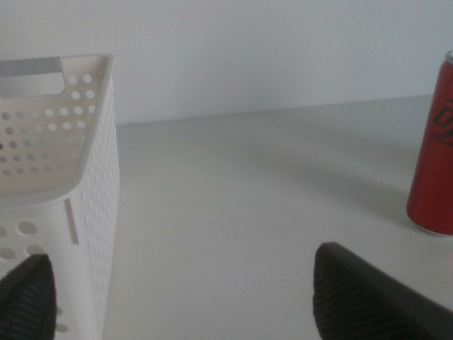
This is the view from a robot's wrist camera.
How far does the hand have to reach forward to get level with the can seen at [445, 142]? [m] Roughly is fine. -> 0.22
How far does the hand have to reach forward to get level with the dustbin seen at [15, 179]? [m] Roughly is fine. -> 0.35
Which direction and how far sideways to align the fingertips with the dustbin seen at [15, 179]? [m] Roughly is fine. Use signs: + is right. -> -0.19
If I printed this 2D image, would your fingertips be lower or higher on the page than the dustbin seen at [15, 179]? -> lower
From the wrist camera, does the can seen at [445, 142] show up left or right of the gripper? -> right
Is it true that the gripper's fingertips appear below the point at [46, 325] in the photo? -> no
